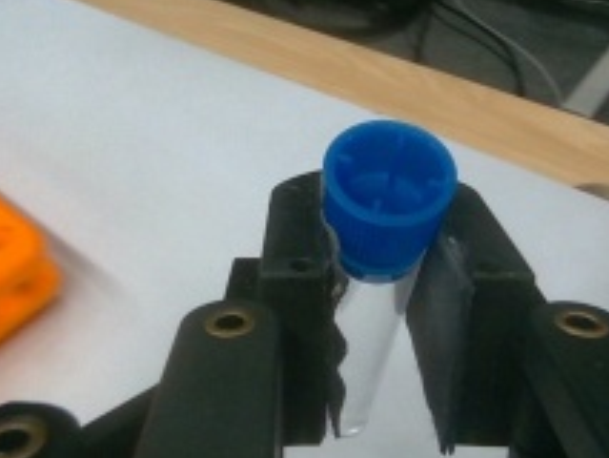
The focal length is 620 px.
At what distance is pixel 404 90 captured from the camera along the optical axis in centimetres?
46.8

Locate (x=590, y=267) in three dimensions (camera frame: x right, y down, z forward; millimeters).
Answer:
(145, 19, 315)

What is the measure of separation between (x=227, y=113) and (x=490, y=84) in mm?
1256

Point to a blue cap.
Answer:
(390, 196)

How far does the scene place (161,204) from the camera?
363 mm

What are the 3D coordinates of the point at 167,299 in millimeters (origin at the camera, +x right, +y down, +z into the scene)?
(-69, 35, 316)

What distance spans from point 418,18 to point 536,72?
0.401 m

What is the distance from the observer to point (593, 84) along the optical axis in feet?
4.773

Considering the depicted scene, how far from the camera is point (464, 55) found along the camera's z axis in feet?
5.338

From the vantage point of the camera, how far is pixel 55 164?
39.5cm

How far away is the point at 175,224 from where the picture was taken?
0.352 m

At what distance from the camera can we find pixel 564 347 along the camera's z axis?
0.216 feet

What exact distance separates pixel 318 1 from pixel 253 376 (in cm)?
163.6

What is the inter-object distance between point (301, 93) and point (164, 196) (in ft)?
0.424

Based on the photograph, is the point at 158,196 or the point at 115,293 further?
the point at 158,196

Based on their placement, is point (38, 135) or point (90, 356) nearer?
point (90, 356)

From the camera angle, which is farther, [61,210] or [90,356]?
[61,210]

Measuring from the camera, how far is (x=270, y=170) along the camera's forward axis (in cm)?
38.0
